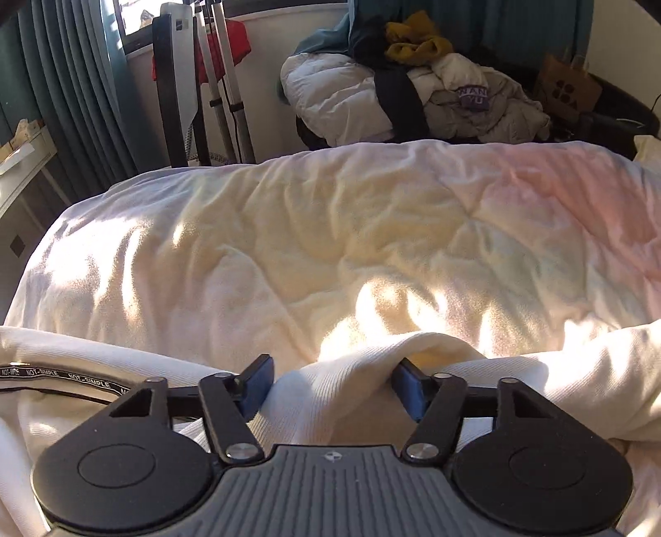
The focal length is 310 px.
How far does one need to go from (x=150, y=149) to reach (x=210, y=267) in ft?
4.466

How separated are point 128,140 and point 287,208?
128.8 centimetres

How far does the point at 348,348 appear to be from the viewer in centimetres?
21.3

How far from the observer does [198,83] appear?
723 millimetres

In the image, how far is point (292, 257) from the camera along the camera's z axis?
268mm

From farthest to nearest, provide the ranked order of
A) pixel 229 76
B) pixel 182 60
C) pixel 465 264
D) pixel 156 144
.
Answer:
pixel 156 144
pixel 229 76
pixel 182 60
pixel 465 264

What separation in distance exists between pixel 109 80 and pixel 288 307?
1378 millimetres

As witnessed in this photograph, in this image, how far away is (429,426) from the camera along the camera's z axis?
7.1cm

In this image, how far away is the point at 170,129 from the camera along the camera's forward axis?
0.543 metres

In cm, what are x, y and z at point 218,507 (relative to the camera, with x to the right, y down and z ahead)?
(-2.1, 3.9, 4.2)

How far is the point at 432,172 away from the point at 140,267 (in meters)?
0.310

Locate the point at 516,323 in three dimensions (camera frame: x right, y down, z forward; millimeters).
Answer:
(148, 29, 219)

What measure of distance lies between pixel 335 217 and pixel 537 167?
0.268 metres

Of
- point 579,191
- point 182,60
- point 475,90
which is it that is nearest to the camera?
point 579,191

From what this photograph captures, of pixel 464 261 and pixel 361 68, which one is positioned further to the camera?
pixel 361 68

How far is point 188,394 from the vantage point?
0.088m

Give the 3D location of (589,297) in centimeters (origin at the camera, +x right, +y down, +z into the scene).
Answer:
(25.4, 1.0, 23.0)

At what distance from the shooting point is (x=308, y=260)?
26.7 cm

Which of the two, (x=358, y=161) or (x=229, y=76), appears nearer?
(x=358, y=161)

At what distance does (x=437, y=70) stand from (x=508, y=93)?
0.252 metres

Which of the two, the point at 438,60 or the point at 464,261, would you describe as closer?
the point at 464,261

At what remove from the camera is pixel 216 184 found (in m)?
0.310

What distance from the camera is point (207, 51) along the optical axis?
77.2 cm
